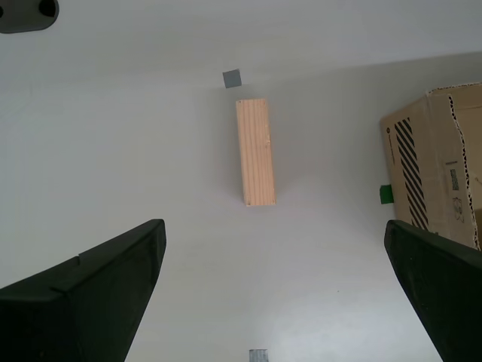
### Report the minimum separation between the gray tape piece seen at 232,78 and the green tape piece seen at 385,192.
9.3 in

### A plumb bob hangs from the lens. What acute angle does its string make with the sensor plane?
88°

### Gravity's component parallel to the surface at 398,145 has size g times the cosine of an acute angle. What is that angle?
0°

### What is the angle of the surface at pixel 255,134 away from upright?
90°

